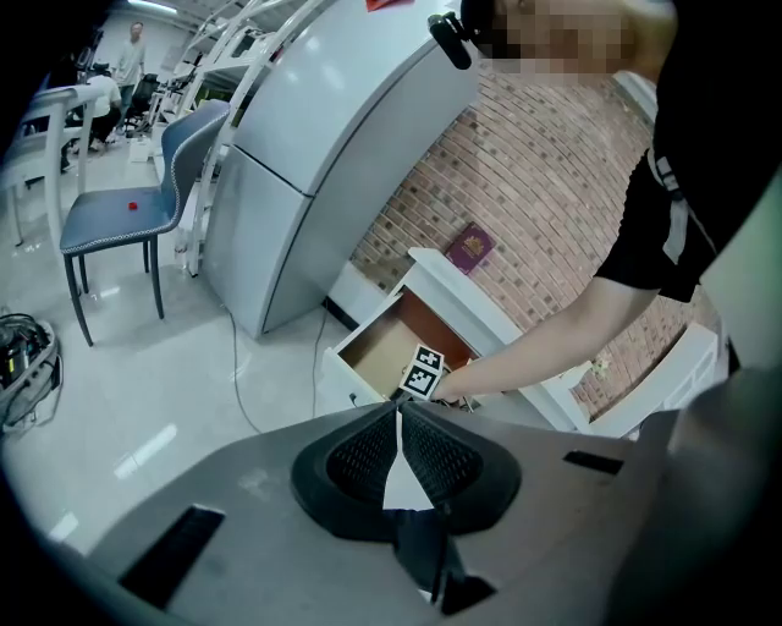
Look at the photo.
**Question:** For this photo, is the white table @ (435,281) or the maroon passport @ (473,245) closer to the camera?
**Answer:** the white table

